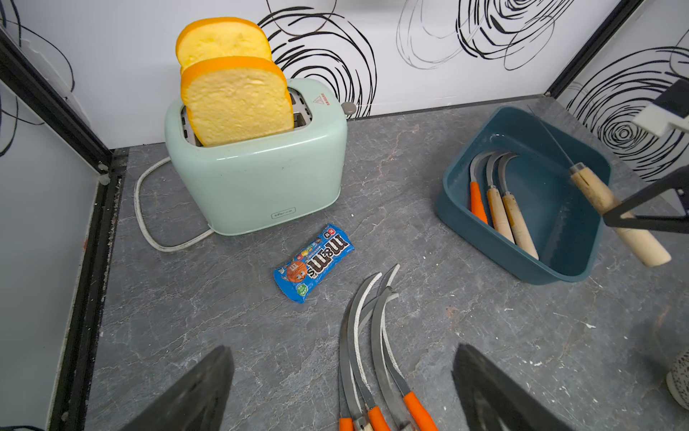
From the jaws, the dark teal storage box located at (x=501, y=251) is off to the right as seen in the photo.
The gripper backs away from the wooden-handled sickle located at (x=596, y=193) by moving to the left.
